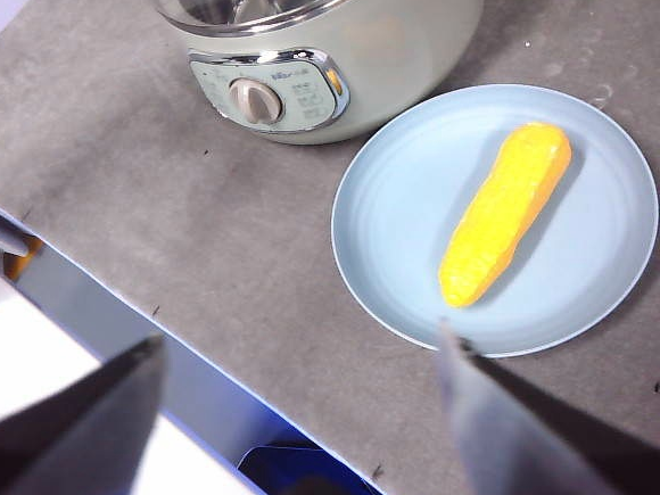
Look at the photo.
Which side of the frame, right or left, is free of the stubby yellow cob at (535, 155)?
left
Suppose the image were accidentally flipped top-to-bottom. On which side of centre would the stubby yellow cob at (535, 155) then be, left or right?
right
